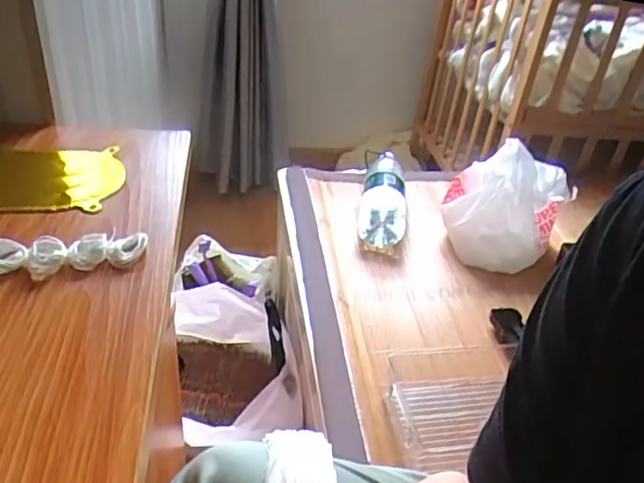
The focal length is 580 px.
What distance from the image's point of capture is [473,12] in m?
1.489

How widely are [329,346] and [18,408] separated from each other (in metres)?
0.575

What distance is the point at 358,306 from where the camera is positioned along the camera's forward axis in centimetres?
93.9

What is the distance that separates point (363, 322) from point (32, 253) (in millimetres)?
584

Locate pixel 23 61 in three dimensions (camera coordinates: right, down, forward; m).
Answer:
(-0.306, -0.184, 0.598)

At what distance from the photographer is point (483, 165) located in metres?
1.046

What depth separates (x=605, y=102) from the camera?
51.96 inches

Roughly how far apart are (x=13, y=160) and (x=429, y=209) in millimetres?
754

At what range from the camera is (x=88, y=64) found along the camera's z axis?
2.751 ft

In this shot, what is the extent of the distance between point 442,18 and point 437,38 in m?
0.072

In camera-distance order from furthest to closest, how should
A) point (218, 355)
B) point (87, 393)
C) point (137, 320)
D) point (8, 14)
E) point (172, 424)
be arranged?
point (218, 355), point (172, 424), point (8, 14), point (137, 320), point (87, 393)

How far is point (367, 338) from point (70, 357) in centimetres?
59.0

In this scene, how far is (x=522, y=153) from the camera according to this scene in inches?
41.08

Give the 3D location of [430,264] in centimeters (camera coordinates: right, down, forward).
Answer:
(19.7, 4.1, 105.7)

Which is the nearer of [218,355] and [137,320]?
[137,320]

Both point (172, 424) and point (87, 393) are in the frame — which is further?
point (172, 424)

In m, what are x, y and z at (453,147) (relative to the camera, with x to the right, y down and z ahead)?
(0.383, -0.274, 1.690)

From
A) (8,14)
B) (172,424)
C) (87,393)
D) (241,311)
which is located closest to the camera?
(87,393)

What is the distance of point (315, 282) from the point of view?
0.877 m

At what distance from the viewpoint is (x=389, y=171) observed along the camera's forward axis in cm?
115.9

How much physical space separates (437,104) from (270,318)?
107.6 cm

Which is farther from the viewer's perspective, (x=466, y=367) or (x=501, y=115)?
(x=501, y=115)

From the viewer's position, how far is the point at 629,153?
1409 mm
